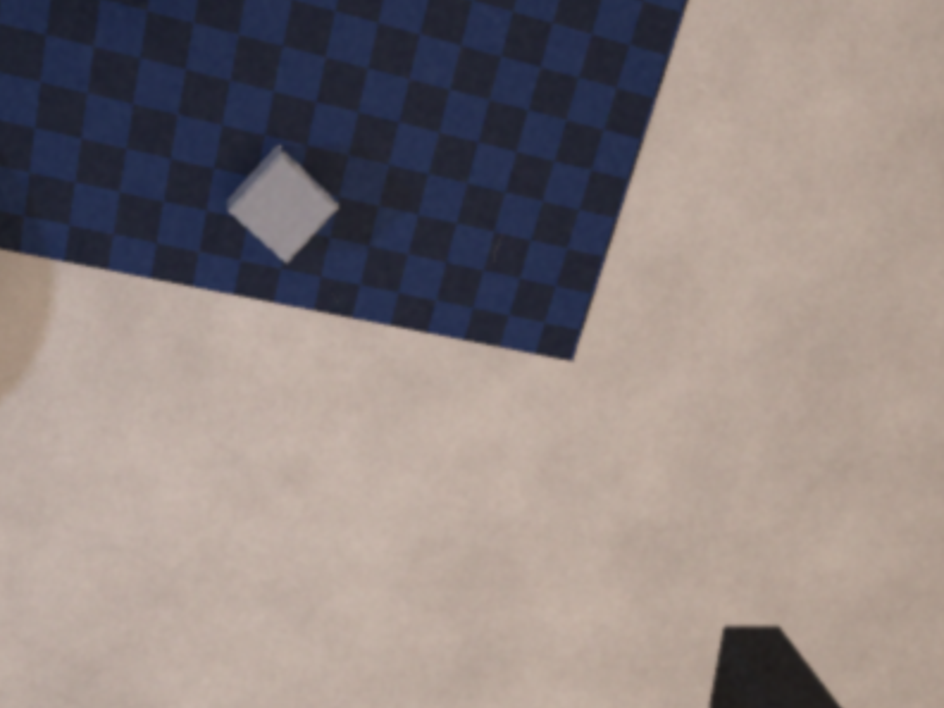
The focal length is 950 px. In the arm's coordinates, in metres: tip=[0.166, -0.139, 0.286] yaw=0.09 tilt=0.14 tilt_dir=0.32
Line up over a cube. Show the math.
Cube: at (282, 203)
Going straight down, the gripper lands at: (263, 234)
Gap right in the picture ≈ 0.007 m
Gap up in the picture ≈ 0.010 m
Picture right, in the arm's axes = (cos(yaw), sin(yaw)) = (cos(0.09), sin(0.09)) = (0.996, 0.090)
Picture up, in the arm's axes = (-sin(yaw), cos(yaw)) = (-0.090, 0.996)
Move = gap right · picture right + gap up · picture up = 0.007 · (0.996, 0.090) + 0.010 · (-0.090, 0.996) = (0.006, 0.011) m
New position = tip + move = (0.166, -0.139) + (0.006, 0.011) = (0.172, -0.128) m
Length of the move = √(0.006² + 0.011²) = 0.013 m
Lined up before moving (within 0.02 m)? 0.013 < 0.02, so yes
